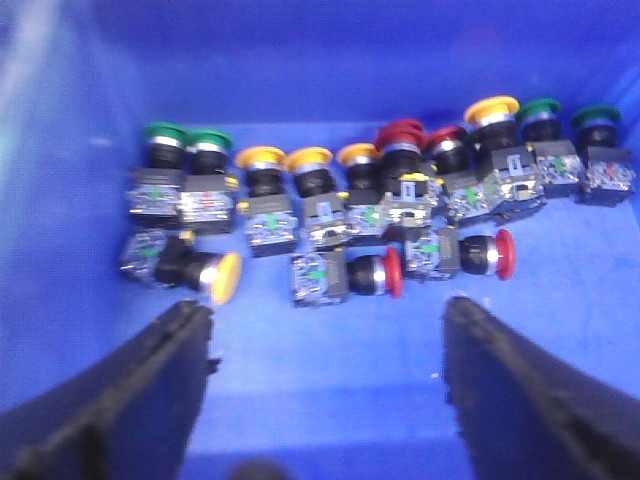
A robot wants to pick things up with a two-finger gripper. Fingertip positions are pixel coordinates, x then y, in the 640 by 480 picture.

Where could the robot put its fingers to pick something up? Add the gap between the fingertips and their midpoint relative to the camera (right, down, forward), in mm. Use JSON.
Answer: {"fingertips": [[467, 161], [534, 151]], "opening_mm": 53, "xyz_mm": [134, -47, 369]}

